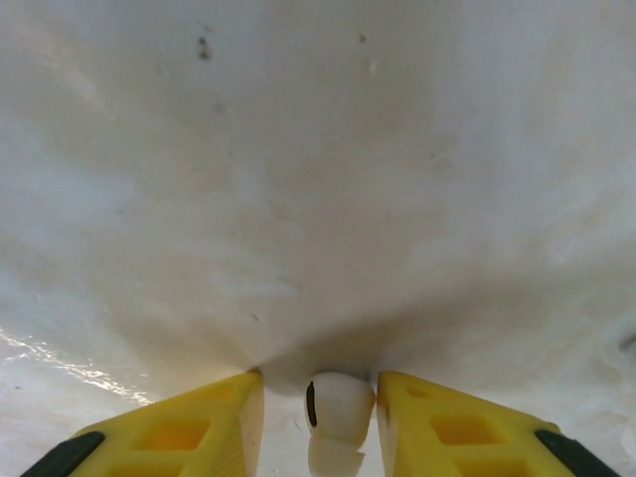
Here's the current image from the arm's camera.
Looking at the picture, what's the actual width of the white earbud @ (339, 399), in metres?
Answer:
0.015 m
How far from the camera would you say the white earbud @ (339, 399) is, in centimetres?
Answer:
8.5 cm
